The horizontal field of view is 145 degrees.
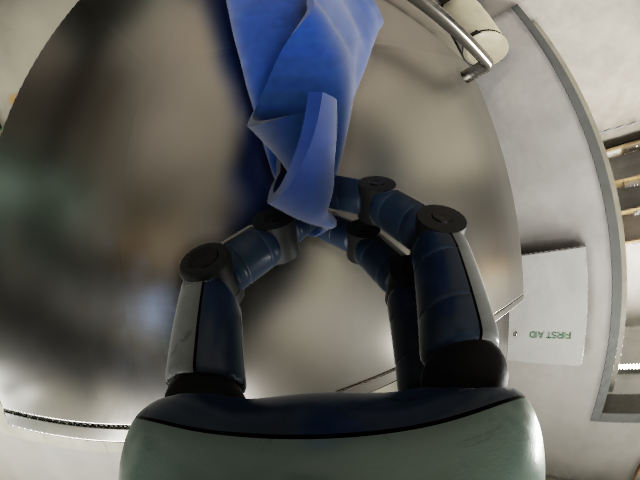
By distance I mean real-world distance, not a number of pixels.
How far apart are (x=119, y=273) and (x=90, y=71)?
0.132 m

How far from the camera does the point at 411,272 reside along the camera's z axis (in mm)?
88

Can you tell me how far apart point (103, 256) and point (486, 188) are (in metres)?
0.404

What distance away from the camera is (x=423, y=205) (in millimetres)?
82

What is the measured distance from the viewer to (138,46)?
103 millimetres

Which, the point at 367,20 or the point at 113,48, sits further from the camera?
the point at 367,20

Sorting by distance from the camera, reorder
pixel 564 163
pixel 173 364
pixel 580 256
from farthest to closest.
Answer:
pixel 564 163
pixel 580 256
pixel 173 364

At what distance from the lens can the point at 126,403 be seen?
3.27 inches

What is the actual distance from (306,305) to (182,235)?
78 mm

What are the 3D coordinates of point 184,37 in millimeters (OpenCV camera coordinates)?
(-95, -143, 120)

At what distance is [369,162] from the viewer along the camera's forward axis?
18.3cm

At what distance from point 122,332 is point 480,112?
0.544 m

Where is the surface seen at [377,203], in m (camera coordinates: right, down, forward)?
(0.022, -0.014, 0.093)

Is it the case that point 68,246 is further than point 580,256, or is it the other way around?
point 580,256

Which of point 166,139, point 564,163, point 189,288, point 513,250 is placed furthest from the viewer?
point 564,163

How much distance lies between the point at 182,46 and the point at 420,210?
18.1 centimetres

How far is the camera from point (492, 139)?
35.9cm

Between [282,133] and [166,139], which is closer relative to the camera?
[282,133]

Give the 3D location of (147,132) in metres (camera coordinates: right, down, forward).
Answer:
(-0.094, -0.059, 0.108)

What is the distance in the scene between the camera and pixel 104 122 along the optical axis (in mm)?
94

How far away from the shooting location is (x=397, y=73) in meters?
0.230

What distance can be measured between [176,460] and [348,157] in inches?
7.11

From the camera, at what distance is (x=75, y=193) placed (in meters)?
0.085
